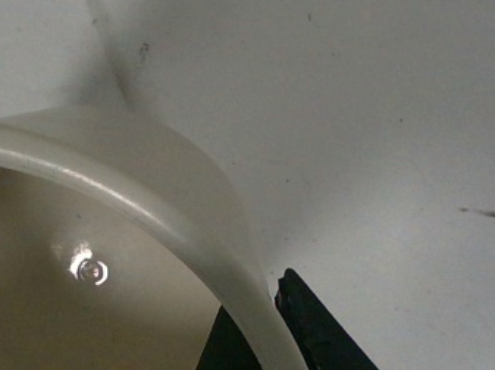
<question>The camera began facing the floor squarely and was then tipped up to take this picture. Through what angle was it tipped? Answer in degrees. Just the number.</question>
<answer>5</answer>
